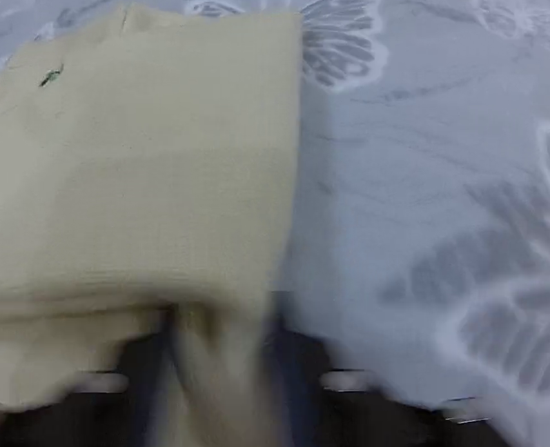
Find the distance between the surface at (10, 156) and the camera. roughly 170 mm
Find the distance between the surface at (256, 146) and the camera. roughly 142 mm
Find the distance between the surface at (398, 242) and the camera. roughly 136 mm
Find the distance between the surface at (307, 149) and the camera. roughly 164 mm
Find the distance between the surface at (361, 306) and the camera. roughly 128 mm
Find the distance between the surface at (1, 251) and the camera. roughly 137 mm
